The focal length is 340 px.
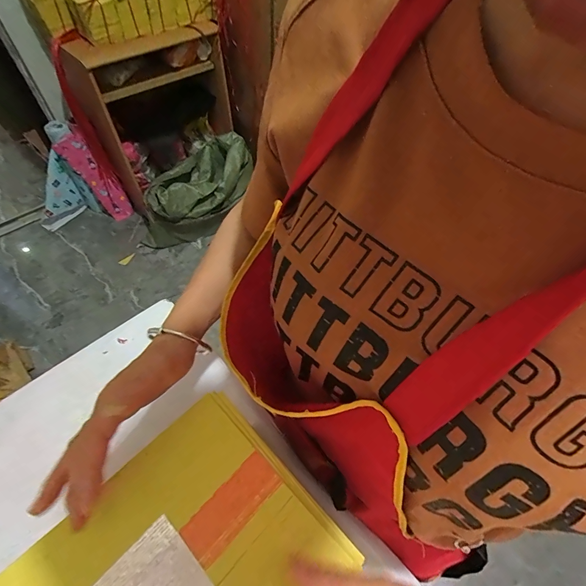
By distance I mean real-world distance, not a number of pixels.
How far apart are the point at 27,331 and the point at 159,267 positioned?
2.067 feet

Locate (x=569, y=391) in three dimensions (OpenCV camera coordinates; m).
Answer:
(0.099, 0.035, 0.122)

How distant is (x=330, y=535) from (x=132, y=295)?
1633 mm

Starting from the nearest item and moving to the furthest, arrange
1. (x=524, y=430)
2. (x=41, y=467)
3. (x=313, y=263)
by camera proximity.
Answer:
(x=524, y=430) → (x=313, y=263) → (x=41, y=467)

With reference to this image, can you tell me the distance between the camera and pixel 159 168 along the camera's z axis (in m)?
1.913

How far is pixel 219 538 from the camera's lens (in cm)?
22.8

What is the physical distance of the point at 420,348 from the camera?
0.520 ft

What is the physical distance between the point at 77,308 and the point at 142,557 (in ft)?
5.370

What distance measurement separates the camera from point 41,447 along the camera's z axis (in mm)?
393

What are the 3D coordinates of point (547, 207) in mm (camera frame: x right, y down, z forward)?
(94, -32, 125)

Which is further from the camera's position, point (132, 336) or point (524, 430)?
point (132, 336)

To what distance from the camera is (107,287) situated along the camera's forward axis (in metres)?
1.648

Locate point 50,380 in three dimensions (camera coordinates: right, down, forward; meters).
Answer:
(-0.317, 0.113, 0.437)

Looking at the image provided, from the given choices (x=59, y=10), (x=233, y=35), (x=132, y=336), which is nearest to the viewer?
(x=132, y=336)

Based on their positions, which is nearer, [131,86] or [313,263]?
[313,263]

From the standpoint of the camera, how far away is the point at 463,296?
0.151 metres

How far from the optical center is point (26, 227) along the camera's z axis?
1.869 m

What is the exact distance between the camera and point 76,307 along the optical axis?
1.570m

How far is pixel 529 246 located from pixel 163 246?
182.3 centimetres

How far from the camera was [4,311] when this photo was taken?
61.44 inches

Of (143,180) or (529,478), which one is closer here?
(529,478)

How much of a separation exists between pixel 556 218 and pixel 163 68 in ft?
6.028

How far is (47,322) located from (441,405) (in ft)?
6.027
